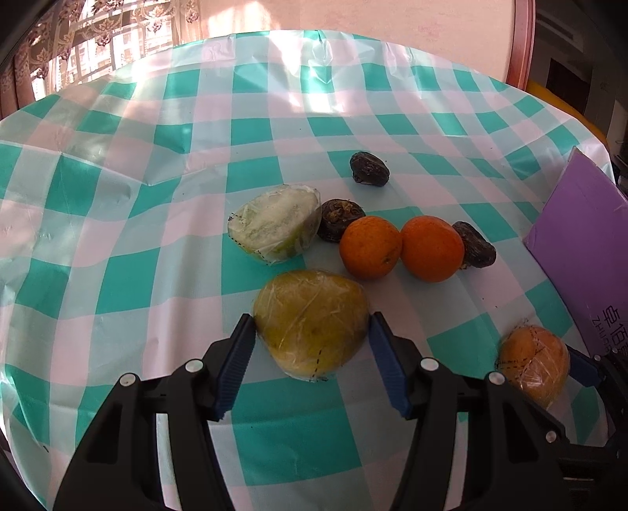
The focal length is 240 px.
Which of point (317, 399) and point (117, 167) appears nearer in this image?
point (317, 399)

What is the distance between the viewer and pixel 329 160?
256 millimetres

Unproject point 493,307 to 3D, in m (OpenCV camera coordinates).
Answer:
(0.130, 0.036, 0.136)

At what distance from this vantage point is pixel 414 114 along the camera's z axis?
0.339 metres

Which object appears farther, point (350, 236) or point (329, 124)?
point (329, 124)

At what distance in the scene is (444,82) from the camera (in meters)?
0.335

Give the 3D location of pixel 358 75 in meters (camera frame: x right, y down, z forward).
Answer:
(0.080, -0.315, 0.325)

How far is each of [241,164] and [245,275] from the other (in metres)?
0.153

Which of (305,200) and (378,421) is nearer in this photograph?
(378,421)

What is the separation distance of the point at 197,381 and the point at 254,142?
293mm

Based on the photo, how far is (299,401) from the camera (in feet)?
0.343

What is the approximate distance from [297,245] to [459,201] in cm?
18.9

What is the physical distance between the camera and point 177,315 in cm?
13.0

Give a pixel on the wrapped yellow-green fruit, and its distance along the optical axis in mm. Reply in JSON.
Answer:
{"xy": [312, 320], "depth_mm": 100}

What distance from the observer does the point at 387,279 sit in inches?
6.01

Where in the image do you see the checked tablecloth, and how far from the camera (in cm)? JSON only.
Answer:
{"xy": [117, 274], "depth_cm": 14.7}

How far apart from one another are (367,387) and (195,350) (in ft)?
0.315

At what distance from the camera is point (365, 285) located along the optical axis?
0.489ft

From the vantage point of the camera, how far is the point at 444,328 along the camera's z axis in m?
0.129
